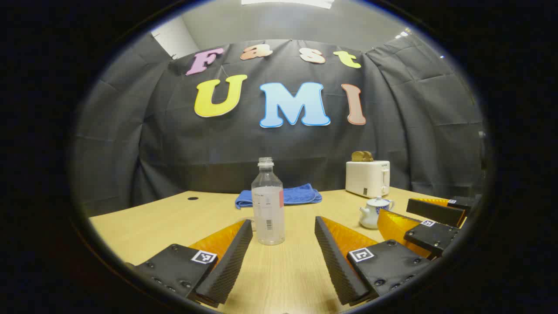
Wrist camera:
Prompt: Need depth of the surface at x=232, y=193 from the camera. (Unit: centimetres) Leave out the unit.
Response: 70.5

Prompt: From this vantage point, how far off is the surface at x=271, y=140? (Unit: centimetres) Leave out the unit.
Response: 69.6

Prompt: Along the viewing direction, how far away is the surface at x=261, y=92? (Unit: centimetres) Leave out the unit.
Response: 70.6

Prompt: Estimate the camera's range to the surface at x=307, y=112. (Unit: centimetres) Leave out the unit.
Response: 69.7

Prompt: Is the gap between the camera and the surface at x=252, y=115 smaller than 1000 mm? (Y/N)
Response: Y

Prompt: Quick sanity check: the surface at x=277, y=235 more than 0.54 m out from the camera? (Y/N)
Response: N

